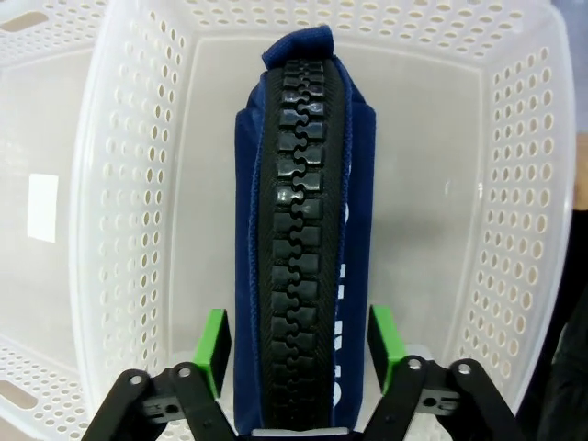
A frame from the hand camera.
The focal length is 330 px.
Operator: Does the pouch at (303, 184) appear closer to the camera than the spot at pixel (356, 16) in this picture? Return a boolean.
Robot: true
Operator: Does the spot at pixel (570, 353) appear closer to the camera than the spot at pixel (266, 114) in this picture? Return a boolean.
Robot: false
Operator: Does the spot at pixel (400, 181) appear closer to the camera than the spot at pixel (28, 355) in this picture? Return a boolean.
Robot: true
